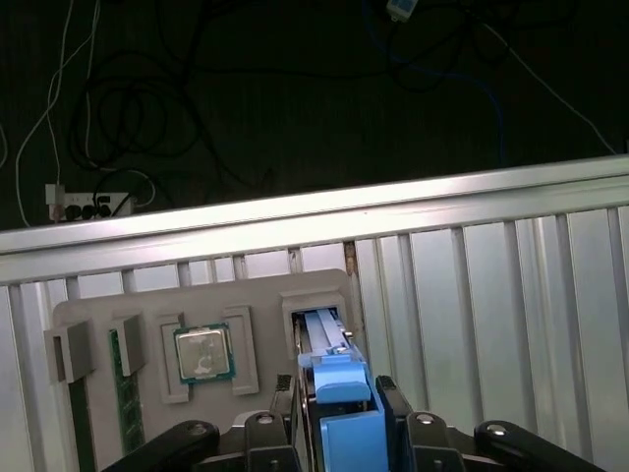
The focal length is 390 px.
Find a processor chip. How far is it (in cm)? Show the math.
Location: (203, 349)
Edge pixels: (200, 327), (207, 379)
Span in the image = √((207 - 200)² + (379 - 327)²) = 52 px
True span ≈ 3.6 cm
Depth = focal length · true span / span in the image = 390 · 3.6 / 52 = 27.0 cm
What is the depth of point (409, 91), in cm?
111.9
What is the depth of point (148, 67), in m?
1.091
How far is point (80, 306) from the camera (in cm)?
26.5
